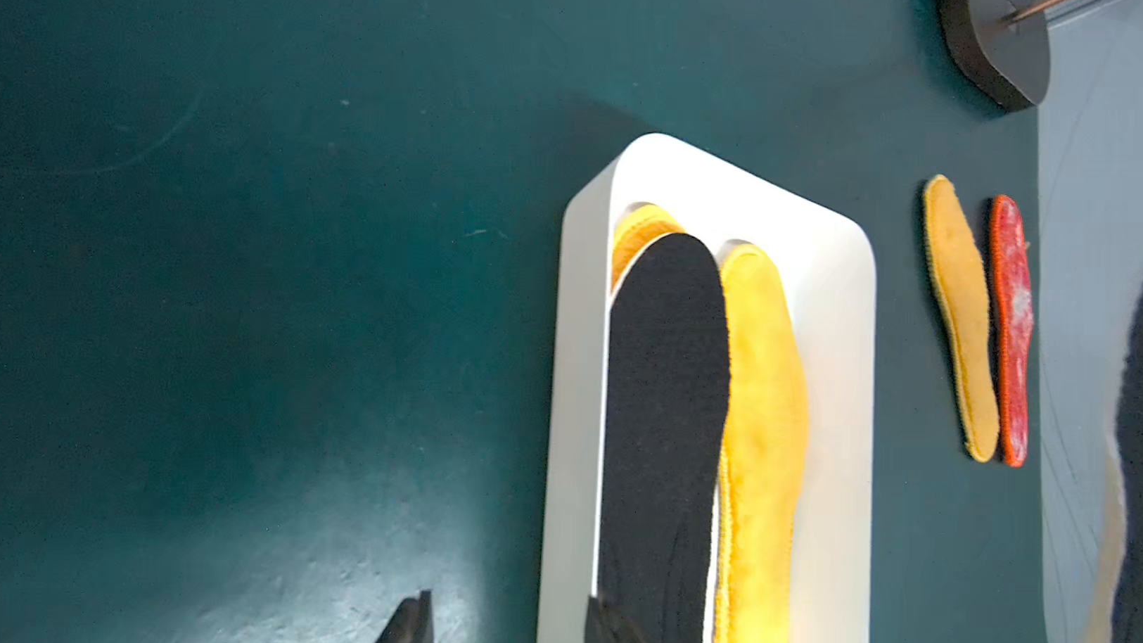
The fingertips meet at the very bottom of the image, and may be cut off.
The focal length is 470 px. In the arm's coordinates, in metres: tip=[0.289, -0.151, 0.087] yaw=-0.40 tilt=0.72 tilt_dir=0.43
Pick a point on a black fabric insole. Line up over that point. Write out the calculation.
Black fabric insole: pixel (667, 319)
Where the gripper would land: (400, 529)
Gap right in the image: about 0.110 m
Gap up in the image: about 0.071 m
Image right, in the arm's axes = (cos(yaw), sin(yaw)) = (cos(-0.40), sin(-0.40)) = (0.921, -0.389)
Image up, in the arm's axes = (-sin(yaw), cos(yaw)) = (0.389, 0.921)
Move = gap right * image right + gap up * image up = 0.110 * (0.921, -0.389) + 0.071 * (0.389, 0.921) = (0.129, 0.023) m
Target = tip + move = (0.289, -0.151) + (0.129, 0.023) = (0.418, -0.128) m
Distance to move = sqrt(0.129^2 + 0.023^2) = 0.131 m
Lined up before the move (within 0.02 m)? 0.131 >= 0.02, so no
